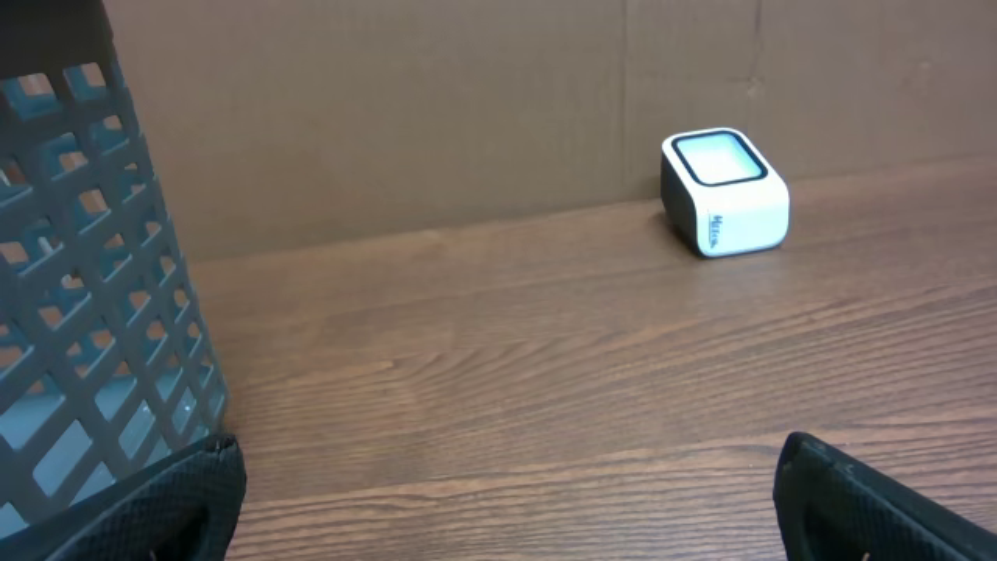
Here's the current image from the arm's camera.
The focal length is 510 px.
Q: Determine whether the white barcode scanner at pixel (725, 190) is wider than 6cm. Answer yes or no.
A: Yes.
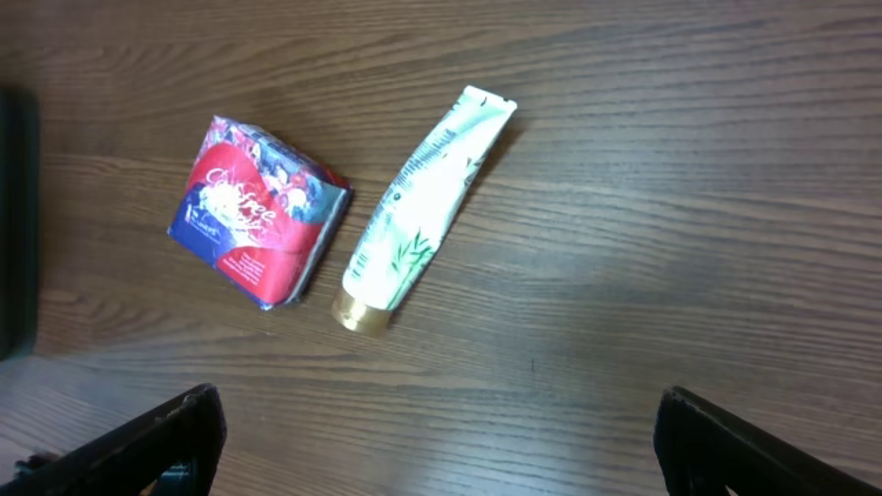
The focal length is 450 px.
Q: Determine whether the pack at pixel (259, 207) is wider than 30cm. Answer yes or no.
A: No.
